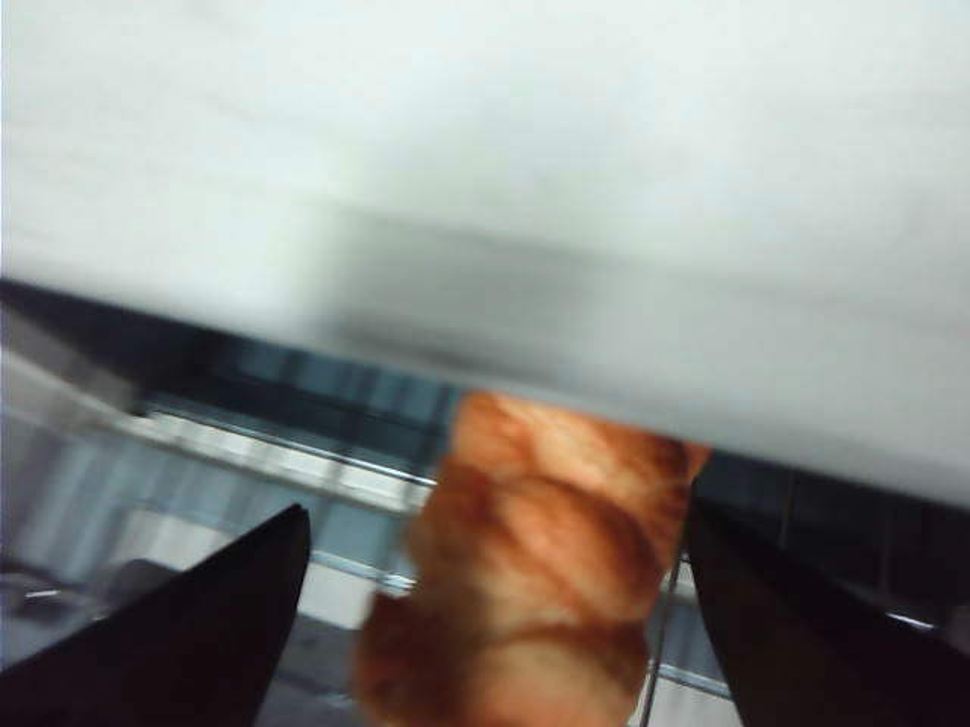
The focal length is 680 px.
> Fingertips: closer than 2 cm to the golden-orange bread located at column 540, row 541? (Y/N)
Y.
